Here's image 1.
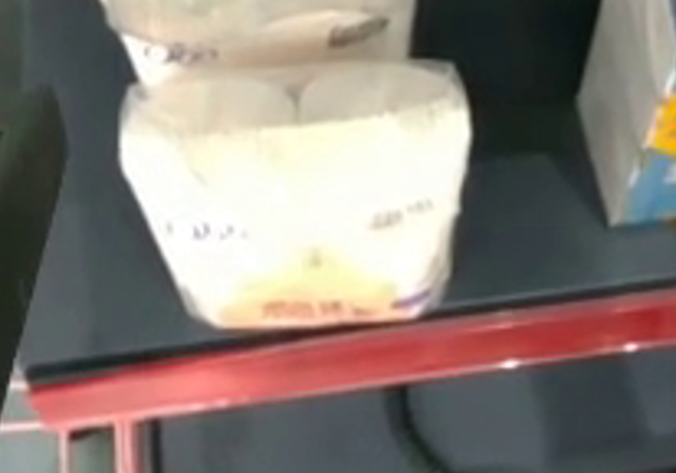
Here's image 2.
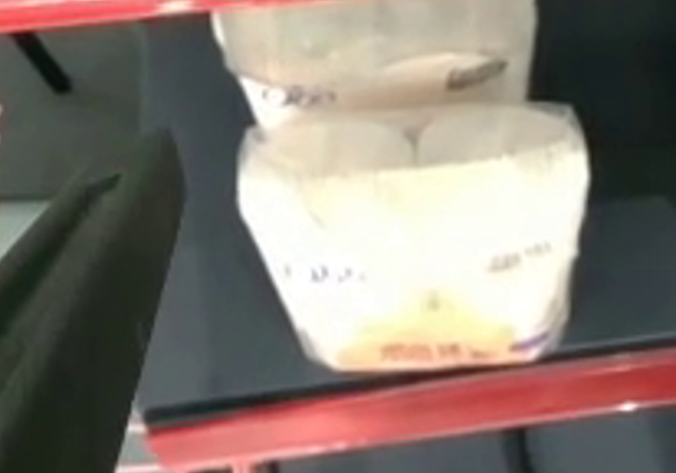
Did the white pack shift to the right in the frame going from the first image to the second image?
yes
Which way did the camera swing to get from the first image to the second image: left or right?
left
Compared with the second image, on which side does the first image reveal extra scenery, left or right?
right
